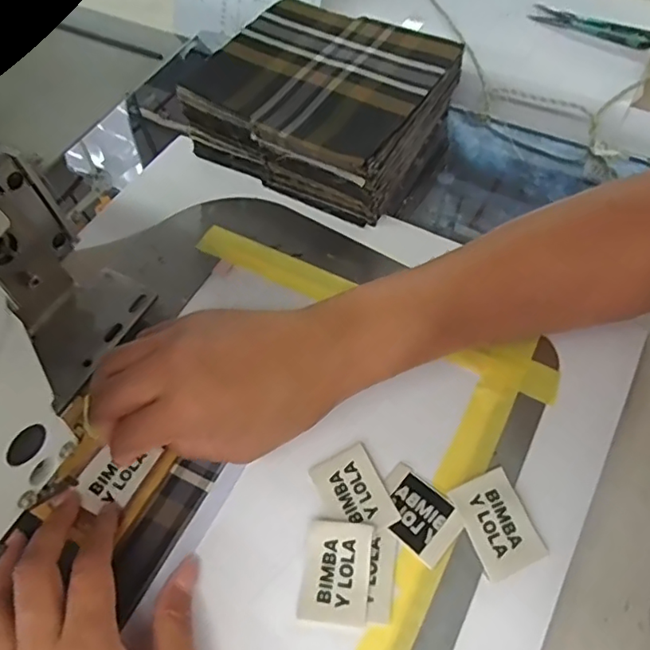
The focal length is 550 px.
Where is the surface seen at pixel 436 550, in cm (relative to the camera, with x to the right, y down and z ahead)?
(5.8, 11.8, 28.6)

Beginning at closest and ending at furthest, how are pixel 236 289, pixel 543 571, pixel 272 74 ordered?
pixel 543 571
pixel 236 289
pixel 272 74

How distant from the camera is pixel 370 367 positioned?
28.5cm

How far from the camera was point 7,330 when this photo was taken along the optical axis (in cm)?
18.8

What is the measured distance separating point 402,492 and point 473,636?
0.251ft

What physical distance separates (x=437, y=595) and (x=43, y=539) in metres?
0.20

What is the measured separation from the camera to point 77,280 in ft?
1.26

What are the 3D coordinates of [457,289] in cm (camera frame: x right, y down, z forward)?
(6.9, -1.8, 28.5)

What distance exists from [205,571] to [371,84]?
343 mm

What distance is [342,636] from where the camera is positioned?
0.27 m

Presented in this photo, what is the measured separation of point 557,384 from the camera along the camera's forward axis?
1.088ft

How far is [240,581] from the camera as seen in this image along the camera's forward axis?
0.29 meters

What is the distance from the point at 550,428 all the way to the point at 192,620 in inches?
8.68

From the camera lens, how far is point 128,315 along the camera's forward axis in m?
0.36

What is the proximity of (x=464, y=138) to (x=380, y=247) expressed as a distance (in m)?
0.13

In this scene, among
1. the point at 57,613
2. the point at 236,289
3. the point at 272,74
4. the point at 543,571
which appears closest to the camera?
the point at 57,613

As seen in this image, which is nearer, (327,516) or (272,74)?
(327,516)

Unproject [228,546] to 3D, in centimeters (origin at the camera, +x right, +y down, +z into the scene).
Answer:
(-5.2, 12.0, 29.8)

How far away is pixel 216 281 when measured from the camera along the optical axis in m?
0.39

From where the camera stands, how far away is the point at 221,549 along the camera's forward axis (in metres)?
0.30

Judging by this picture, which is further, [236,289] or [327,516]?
[236,289]

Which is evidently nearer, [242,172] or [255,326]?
[255,326]

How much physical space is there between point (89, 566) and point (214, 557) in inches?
2.46
